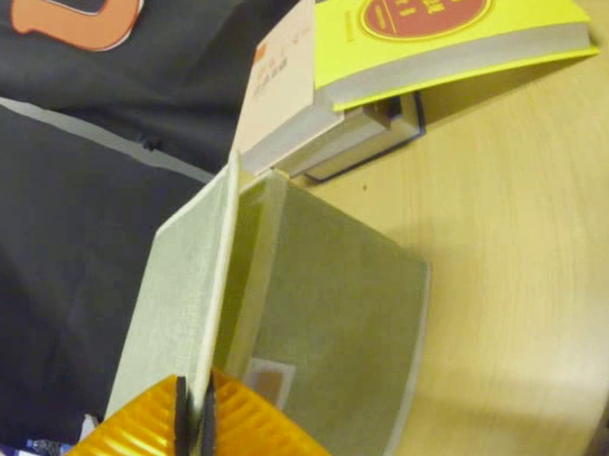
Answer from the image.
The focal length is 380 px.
* **camera-to-storage box at pixel (x=340, y=320) distance:** 21.8 cm
* **closer to camera (the point at (x=261, y=226) vs the point at (x=366, y=180)):** The point at (x=261, y=226)
* **the point at (x=2, y=1) vs the point at (x=487, y=157) farther:** The point at (x=2, y=1)
* **the point at (x=346, y=445) distance from lens:** 20.8 cm
* **the point at (x=390, y=247) distance to camera:** 26.8 cm
* **distance from the storage box at pixel (x=340, y=320) to the point at (x=261, y=226):** 8.0 cm
* **range to the point at (x=169, y=162):** 95.1 cm
